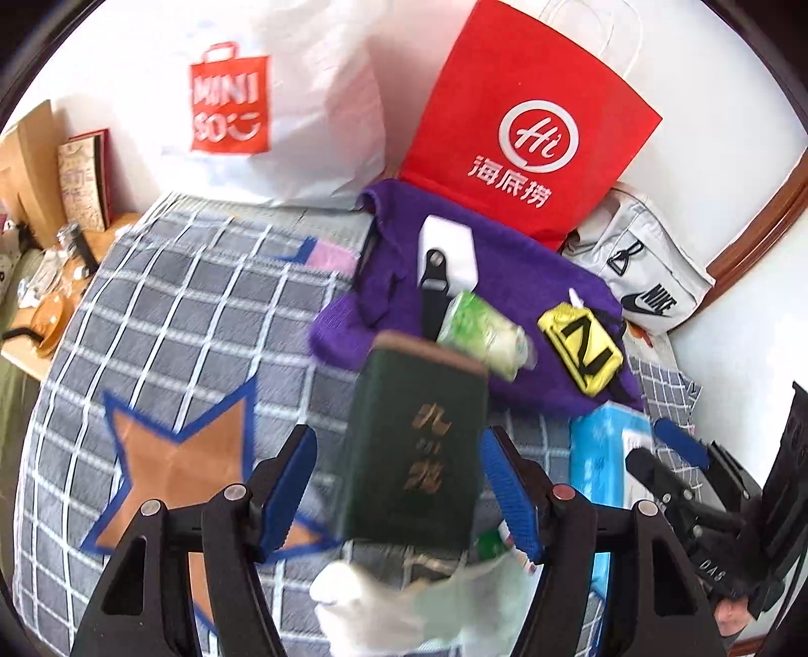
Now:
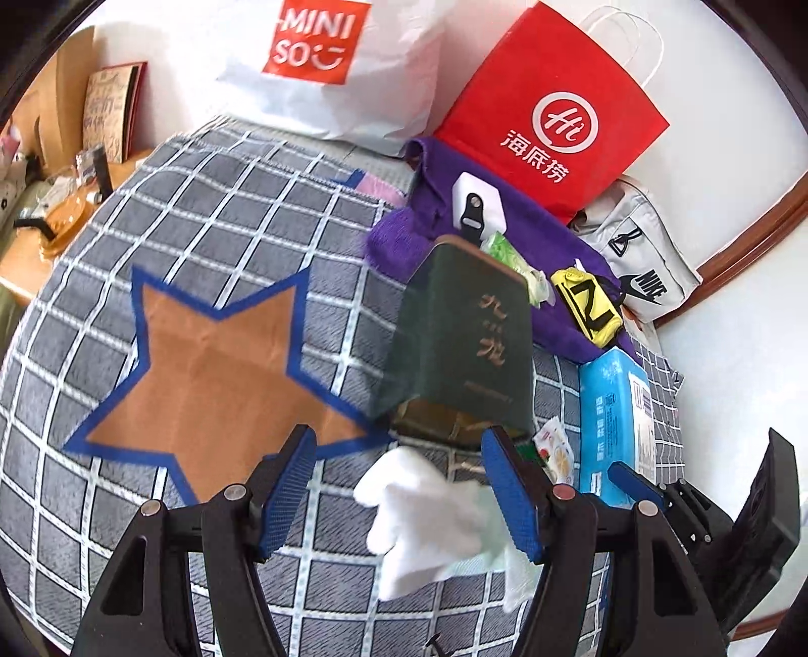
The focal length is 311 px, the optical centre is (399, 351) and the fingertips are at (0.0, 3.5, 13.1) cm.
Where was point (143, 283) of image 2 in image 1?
[113, 408]
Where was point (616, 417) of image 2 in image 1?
[605, 482]
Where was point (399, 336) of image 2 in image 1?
[345, 445]
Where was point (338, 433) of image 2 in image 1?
[294, 538]
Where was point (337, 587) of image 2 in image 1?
out of view
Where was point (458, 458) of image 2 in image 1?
[416, 550]
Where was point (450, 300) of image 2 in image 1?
[379, 424]
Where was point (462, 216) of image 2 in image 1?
[422, 277]
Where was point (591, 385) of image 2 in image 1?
[581, 444]
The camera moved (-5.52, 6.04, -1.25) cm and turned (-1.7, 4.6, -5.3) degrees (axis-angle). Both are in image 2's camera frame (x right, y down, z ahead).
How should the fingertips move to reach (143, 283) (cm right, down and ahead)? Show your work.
Same point in image 1: (113, 408)
Lens distortion: too large to triangulate
Depth ≈ 14.6 cm
Right of the camera ≈ -16.5 cm
Down from the camera ≈ -4.4 cm
From the fingertips = (right, down, depth) − fingertips = (-16.5, -4.4, 14.6) − (0.0, 3.5, 13.1) = (-16.5, -7.9, 1.5) cm
Between the fingers? no
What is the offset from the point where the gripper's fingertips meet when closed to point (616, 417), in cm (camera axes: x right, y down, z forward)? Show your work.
Same point in image 1: (605, 482)
Lens distortion: too large to triangulate
Depth ≈ 23.1 cm
Right of the camera ≈ 20.1 cm
Down from the camera ≈ 6.1 cm
From the fingertips = (right, down, depth) − fingertips = (20.1, 6.1, 23.1) − (0.0, 3.5, 13.1) = (20.1, 2.6, 10.0) cm
Between the fingers? no
